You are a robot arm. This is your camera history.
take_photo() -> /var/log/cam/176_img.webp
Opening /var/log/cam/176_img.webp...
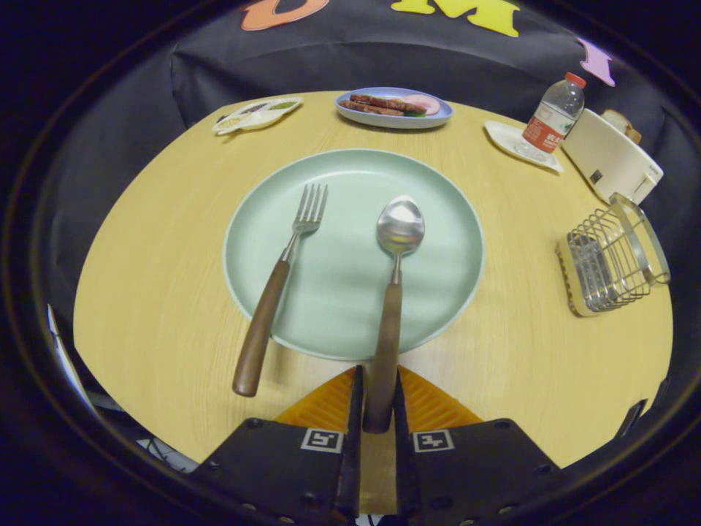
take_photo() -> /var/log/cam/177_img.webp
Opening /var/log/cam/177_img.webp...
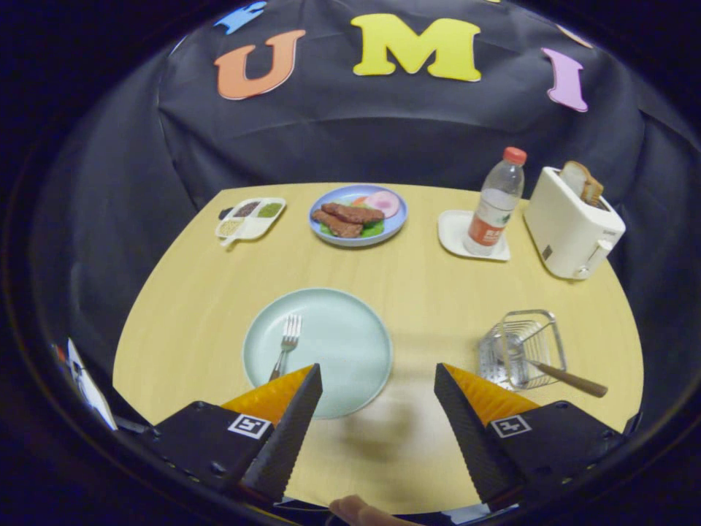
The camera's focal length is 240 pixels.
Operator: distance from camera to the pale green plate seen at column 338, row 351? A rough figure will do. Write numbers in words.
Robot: thirty centimetres
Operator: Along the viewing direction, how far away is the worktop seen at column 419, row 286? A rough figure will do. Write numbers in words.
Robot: thirty-six centimetres
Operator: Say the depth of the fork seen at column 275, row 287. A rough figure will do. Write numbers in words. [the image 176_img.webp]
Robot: fifteen centimetres
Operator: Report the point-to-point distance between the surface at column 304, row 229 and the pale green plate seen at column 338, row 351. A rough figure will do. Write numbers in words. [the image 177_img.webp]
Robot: thirty-one centimetres
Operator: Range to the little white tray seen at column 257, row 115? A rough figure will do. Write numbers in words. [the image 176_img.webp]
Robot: thirty-five centimetres
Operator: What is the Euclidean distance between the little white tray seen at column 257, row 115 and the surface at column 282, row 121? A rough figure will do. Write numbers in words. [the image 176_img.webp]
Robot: seven centimetres
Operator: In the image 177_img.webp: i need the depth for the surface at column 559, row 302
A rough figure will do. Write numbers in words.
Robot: twenty-eight centimetres
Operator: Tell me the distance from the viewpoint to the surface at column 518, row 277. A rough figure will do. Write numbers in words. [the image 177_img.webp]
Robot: thirty-four centimetres
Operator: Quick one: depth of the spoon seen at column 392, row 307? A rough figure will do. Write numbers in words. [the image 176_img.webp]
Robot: fourteen centimetres
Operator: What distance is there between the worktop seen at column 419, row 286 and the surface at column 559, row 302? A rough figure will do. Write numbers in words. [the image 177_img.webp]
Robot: twenty-seven centimetres
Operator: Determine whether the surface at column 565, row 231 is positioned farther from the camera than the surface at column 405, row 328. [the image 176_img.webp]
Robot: yes
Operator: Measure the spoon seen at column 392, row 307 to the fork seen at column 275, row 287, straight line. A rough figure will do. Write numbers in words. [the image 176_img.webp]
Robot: eight centimetres
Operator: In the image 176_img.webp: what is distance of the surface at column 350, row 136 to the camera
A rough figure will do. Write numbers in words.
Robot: thirty centimetres
